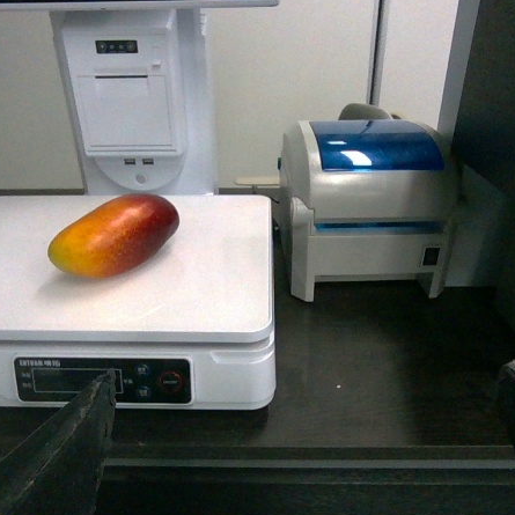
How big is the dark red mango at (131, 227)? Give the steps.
Real size ≈ 11.1 cm
Edges: (62, 271), (170, 203)
Apparent size = √((170 - 62)² + (271 - 203)²) = 128 px
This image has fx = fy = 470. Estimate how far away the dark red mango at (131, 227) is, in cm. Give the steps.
Distance = focal length · real size / apparent size = 470 · 11.1 / 128 = 40.8 cm
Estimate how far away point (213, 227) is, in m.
0.50
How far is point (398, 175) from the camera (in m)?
0.47
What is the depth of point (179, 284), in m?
0.39
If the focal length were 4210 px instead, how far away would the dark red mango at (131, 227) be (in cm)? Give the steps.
Distance = focal length · real size / apparent size = 4210 · 11.1 / 128 = 365.1 cm
